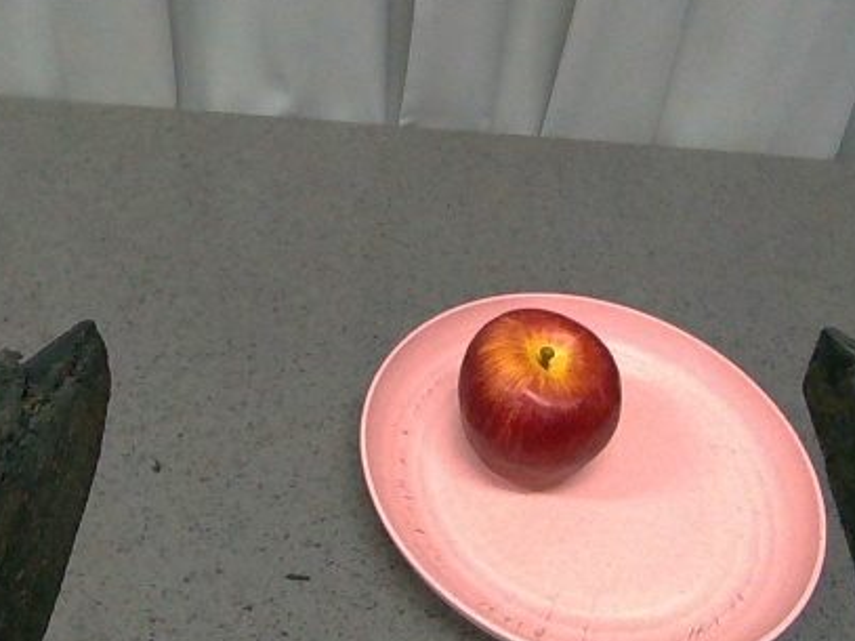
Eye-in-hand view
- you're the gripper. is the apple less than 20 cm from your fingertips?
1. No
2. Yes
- 1. No
